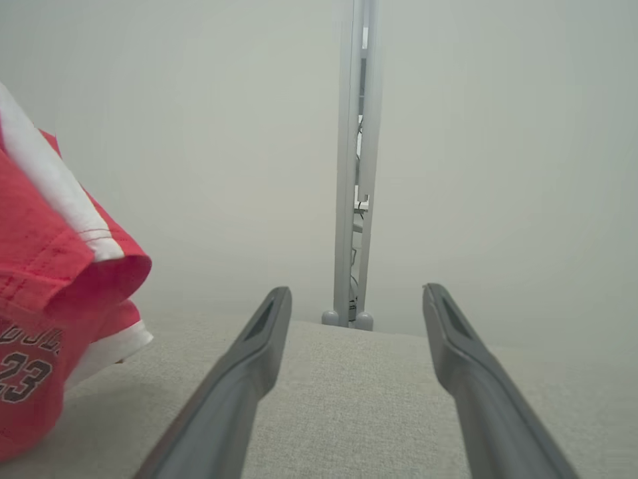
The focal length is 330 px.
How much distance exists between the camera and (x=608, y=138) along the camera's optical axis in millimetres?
483

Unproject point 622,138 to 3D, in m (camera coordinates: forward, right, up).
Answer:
(0.477, 0.497, 0.166)

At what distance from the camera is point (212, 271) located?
74.9 centimetres

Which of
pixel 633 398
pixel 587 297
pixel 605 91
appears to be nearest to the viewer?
pixel 633 398

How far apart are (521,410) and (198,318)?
0.44 m

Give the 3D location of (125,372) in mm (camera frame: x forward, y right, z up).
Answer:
(330, -186, -128)

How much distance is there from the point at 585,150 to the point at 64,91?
996 millimetres

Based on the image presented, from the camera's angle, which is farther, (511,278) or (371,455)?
(511,278)

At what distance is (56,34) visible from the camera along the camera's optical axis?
25.94 inches

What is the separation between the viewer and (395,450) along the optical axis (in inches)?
9.50

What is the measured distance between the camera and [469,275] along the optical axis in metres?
0.61

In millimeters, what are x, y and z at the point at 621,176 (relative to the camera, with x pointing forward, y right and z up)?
(492, 510, 106)

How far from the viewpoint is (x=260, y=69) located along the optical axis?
1.955 feet

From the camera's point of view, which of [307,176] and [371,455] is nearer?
[371,455]

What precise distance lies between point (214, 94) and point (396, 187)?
0.38 meters

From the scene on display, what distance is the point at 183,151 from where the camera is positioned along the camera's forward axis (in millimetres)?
679

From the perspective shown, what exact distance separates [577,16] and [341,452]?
664mm

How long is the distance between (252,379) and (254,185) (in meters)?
0.61

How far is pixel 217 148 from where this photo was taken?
66.0 cm

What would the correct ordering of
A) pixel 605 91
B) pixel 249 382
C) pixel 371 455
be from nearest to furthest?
pixel 249 382, pixel 371 455, pixel 605 91

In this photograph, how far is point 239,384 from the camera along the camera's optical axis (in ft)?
0.24

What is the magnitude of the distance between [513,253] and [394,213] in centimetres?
23.4

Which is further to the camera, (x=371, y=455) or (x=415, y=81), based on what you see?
(x=415, y=81)
